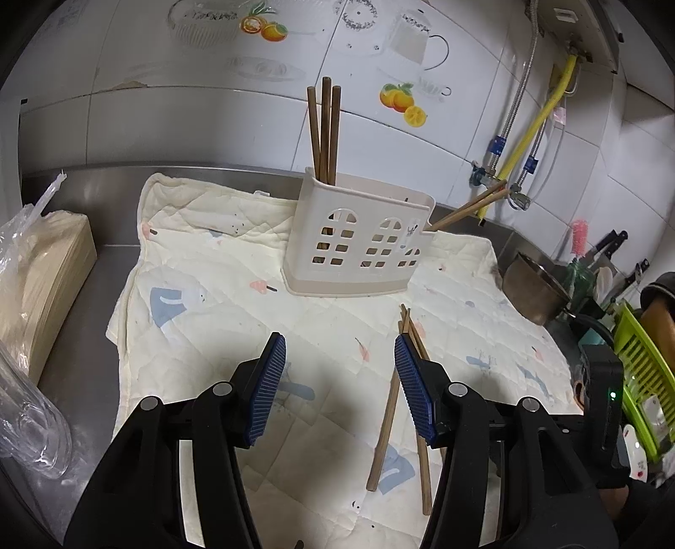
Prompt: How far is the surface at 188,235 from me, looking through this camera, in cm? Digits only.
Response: 30.0

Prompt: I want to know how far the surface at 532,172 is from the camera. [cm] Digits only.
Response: 46.3

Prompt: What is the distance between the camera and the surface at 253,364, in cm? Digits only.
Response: 9.3

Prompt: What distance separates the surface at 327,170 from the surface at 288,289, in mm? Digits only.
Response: 153

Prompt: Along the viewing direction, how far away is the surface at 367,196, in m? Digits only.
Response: 0.256

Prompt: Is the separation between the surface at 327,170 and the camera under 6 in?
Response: no

